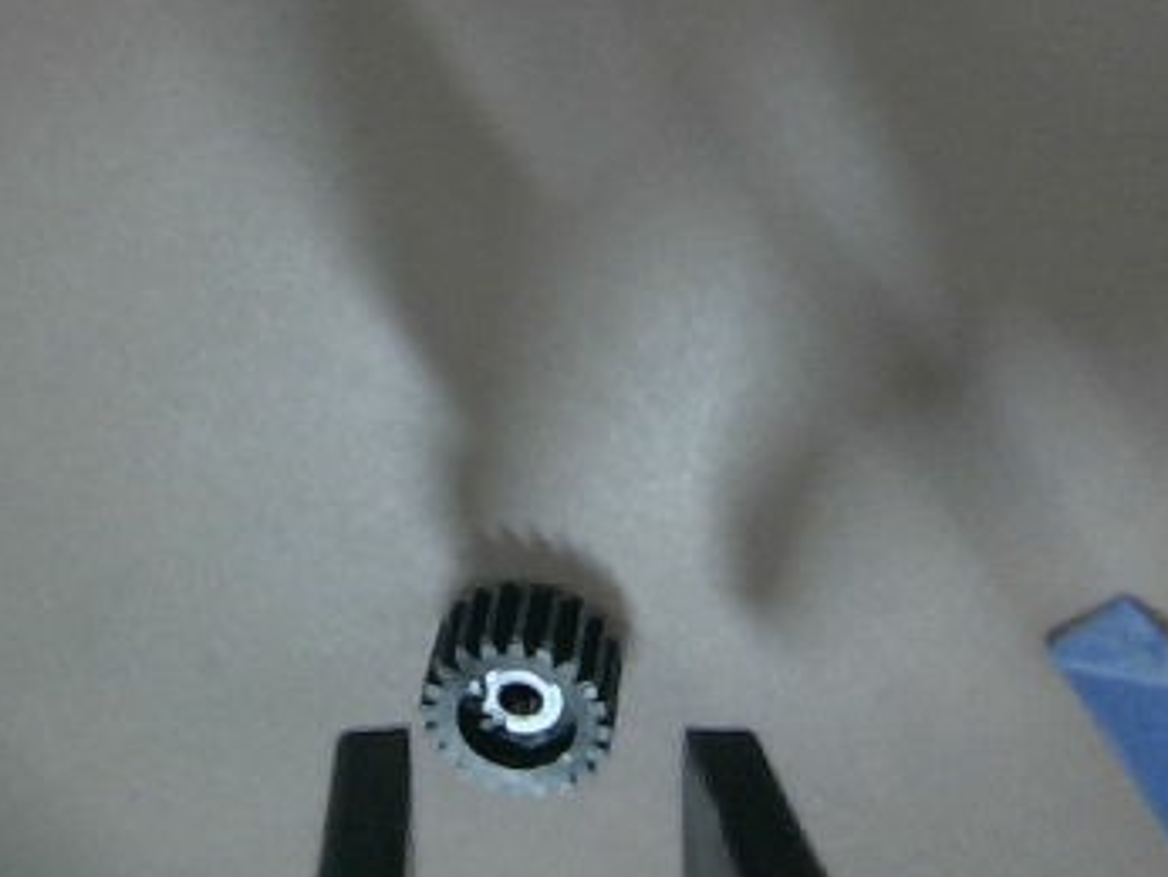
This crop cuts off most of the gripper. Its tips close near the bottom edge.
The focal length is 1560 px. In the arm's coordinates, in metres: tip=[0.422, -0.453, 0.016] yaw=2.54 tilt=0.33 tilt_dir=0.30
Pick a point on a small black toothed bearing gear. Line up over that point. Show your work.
Small black toothed bearing gear: pixel (524, 666)
Where the gripper would land: (563, 760)
Error right in the picture ≈ -0.004 m
Error up in the picture ≈ 0.012 m
Picture right, in the arm's axes = (cos(yaw), sin(yaw)) = (cos(2.54), sin(2.54)) = (-0.824, 0.566)
Picture up, in the arm's axes = (-sin(yaw), cos(yaw)) = (-0.566, -0.824)
Move = error right · picture right + error up · picture up = -0.004 · (-0.824, 0.566) + 0.012 · (-0.566, -0.824) = (-0.003, -0.012) m
New position = tip + move = (0.422, -0.453) + (-0.003, -0.012) = (0.419, -0.465) m
Distance to move = √((-0.003)² + (-0.012)²) = 0.012 m
Already lined up (within 0.02 m)? 0.012 < 0.02, so yes
